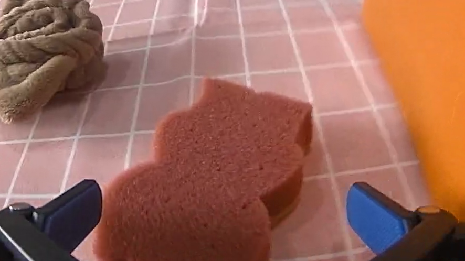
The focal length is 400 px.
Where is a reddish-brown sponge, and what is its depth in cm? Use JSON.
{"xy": [192, 215], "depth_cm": 15.3}
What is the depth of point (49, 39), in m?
0.243
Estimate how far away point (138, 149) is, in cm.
23.1
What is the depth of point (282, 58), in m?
0.280
